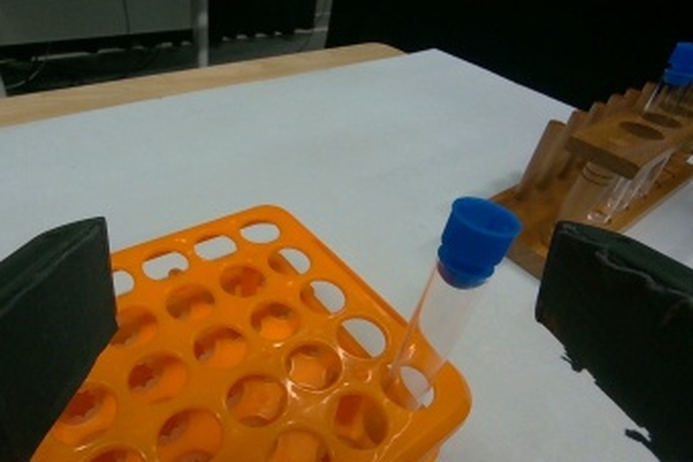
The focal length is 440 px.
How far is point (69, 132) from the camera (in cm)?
33.6
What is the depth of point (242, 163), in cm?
32.9
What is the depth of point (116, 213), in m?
0.270
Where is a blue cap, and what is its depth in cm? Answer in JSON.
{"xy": [481, 227], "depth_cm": 10.4}
